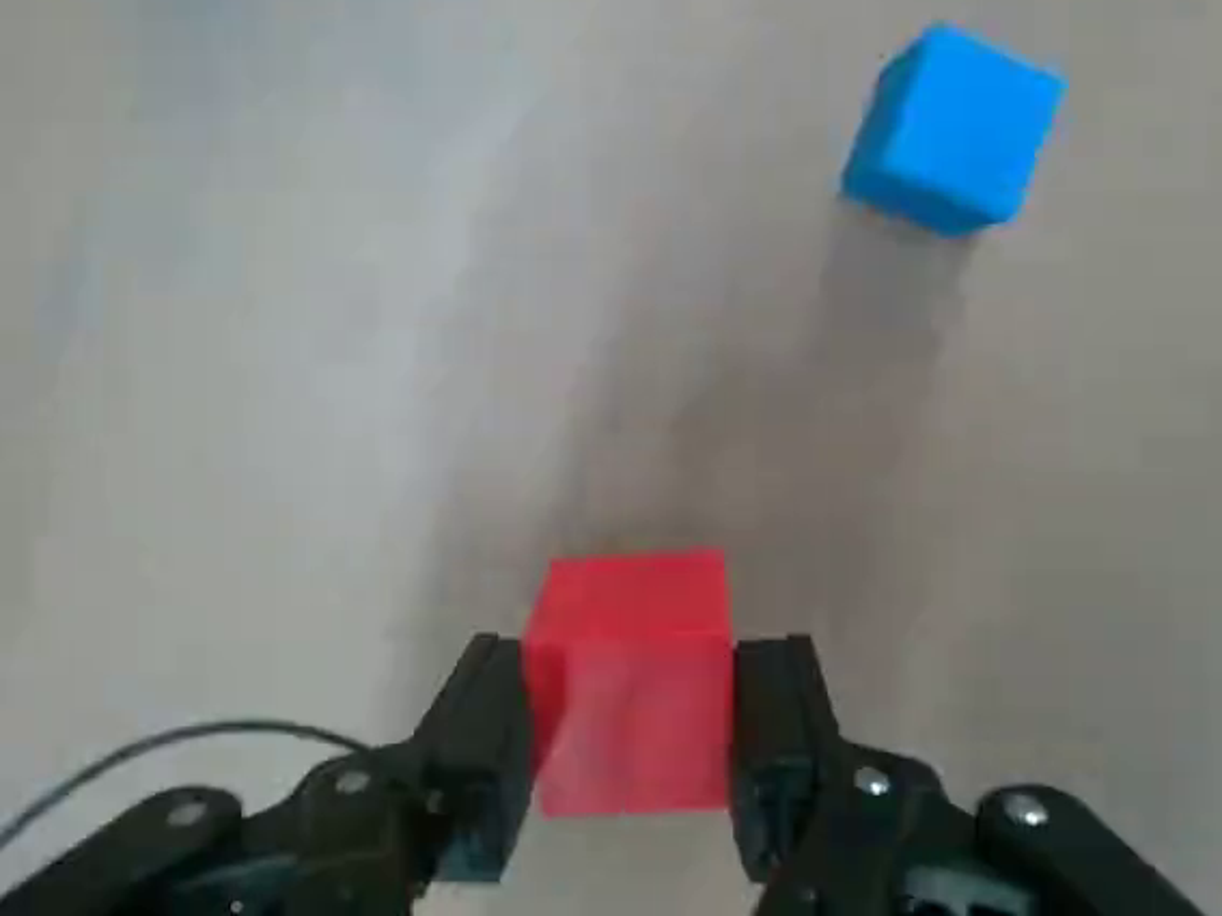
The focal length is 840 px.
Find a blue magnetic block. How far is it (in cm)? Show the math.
Position in the image: (951, 128)
Opposite edges: (918, 225), (986, 43)
Apparent size = sqrt((986 - 918)^2 + (225 - 43)^2) = 194 px
Actual size ≈ 4.6 cm
Distance from the camera = focal length * actual size / apparent size = 840 * 4.6 / 194 = 19.9 cm
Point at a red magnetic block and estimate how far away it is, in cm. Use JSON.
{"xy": [632, 714], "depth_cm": 13.2}
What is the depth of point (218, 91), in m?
0.202
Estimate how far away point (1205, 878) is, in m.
0.258
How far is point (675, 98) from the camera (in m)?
0.216
